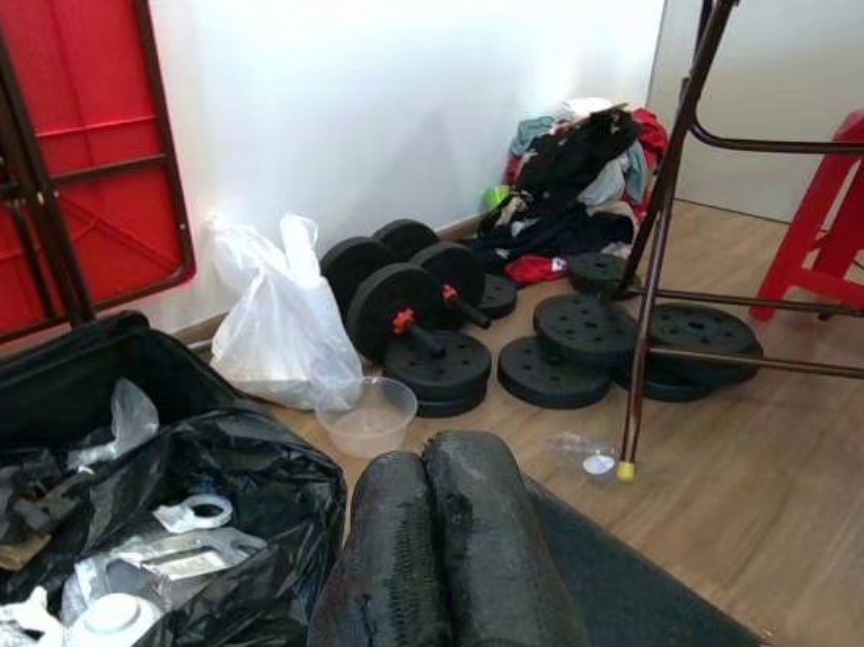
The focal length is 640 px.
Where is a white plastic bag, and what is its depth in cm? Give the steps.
Position in the image: (283, 349)
Edges: (283, 217), (287, 405)
Size in pixels = √((287 − 283)² + (405 − 217)²) = 188 px
Physical size ≈ 34.2 cm
Depth = focal length × physical size / size in pixels = 640 × 34.2 / 188 = 116.4 cm
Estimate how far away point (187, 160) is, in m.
1.161
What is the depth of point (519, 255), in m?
1.593
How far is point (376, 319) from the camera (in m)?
1.198
